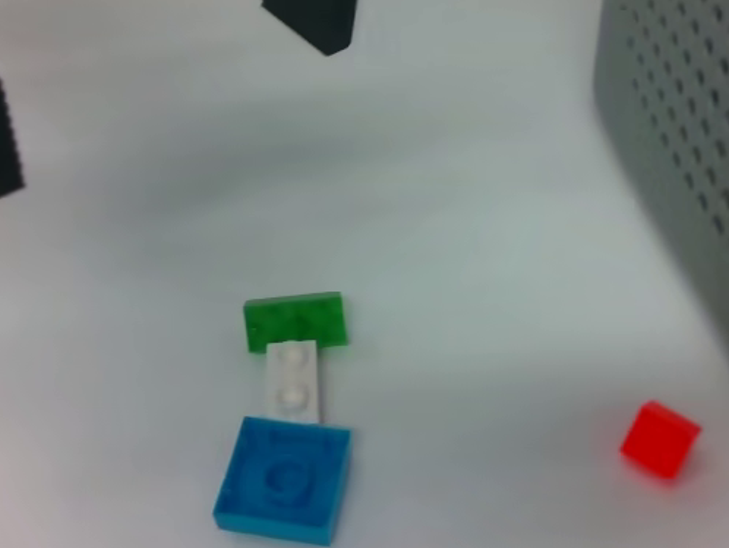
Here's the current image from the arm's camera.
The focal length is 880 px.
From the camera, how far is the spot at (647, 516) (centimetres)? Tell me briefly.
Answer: Roughly 24.2 cm.
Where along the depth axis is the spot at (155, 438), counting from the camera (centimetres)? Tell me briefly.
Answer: The spot at (155, 438) sits about 26.6 cm away.
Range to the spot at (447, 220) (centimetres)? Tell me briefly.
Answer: Maybe 32.4 cm.
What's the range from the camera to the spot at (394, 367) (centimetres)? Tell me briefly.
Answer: Roughly 28.0 cm.
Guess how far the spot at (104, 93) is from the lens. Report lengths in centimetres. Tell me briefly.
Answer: Depth: 38.9 cm.
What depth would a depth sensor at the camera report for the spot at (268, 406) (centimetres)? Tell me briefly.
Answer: It's roughly 26.7 cm from the lens.
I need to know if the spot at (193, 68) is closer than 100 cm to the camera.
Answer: yes
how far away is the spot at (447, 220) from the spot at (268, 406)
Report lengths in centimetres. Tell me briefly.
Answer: Looks like 10.1 cm.
